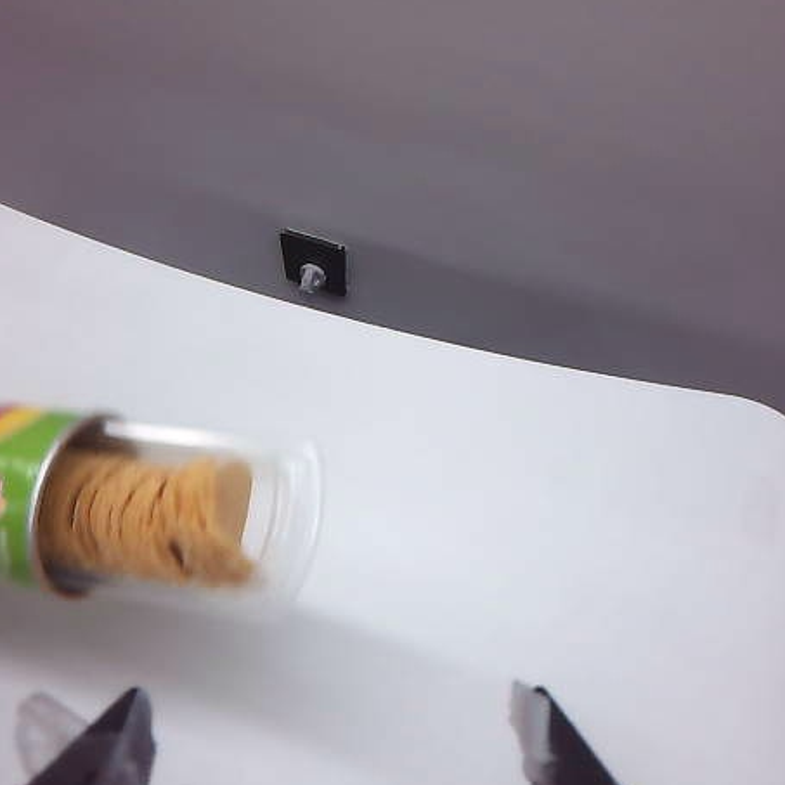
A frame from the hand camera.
1. Give the coordinates of the chips relative to where the fingertips meet when the gripper is closed, in cm, camera axes x right, y down, z forward.
[-7.7, 0.5, 16.6]
